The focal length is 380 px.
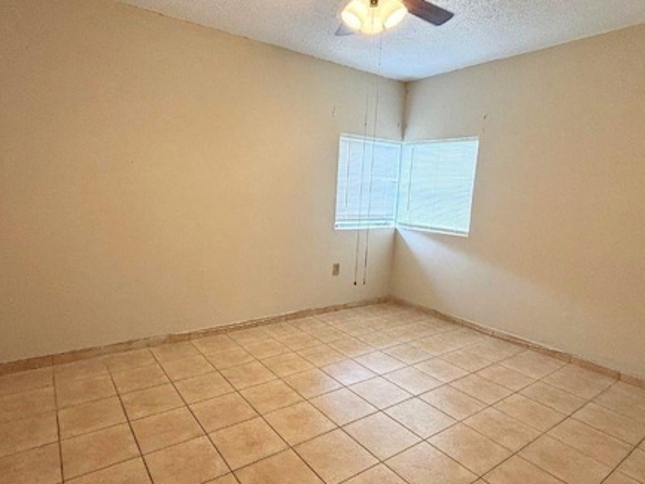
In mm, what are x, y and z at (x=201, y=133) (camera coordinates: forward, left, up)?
(2976, 964, 861)

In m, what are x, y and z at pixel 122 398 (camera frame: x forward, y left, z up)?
(2.25, 1.21, -0.94)

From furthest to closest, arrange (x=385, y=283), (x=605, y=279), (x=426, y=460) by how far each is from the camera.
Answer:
1. (x=385, y=283)
2. (x=605, y=279)
3. (x=426, y=460)

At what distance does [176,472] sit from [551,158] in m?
3.37

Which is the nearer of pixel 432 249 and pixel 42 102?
pixel 42 102

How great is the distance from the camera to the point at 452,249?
393cm

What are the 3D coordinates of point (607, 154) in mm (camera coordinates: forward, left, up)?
(2861, -2056, 638)

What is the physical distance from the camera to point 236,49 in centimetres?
305

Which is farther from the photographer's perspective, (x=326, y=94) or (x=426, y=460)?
(x=326, y=94)

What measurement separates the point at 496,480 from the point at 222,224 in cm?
251

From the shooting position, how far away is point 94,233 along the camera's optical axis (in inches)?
103

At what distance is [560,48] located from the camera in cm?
305

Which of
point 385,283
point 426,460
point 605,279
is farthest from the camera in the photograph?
point 385,283

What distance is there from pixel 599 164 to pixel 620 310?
1.07 m

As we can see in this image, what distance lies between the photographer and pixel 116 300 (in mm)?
2766

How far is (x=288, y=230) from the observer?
3626mm

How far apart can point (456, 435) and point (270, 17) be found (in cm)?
294

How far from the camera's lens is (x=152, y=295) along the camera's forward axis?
2929 mm

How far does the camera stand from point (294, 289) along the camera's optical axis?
3.78 meters

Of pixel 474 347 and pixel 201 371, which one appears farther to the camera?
pixel 474 347

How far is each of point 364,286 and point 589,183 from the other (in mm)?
2288

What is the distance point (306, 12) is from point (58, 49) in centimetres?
161

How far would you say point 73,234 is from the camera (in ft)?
8.33
